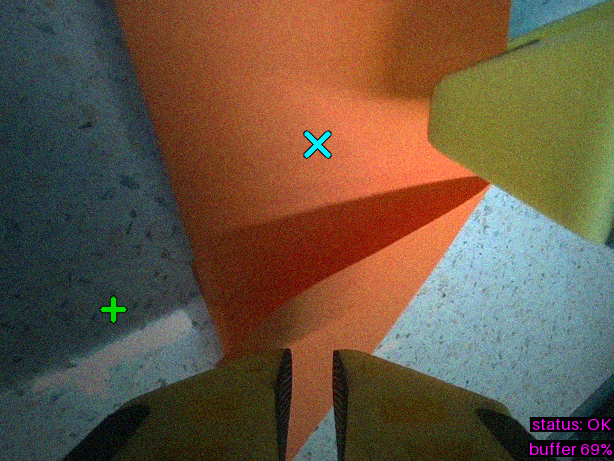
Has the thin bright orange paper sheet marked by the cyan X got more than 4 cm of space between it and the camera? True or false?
True.
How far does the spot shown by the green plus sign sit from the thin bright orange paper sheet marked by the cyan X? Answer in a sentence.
My estimate is 7.1 cm.
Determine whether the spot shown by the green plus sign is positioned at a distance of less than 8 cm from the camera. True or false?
False.
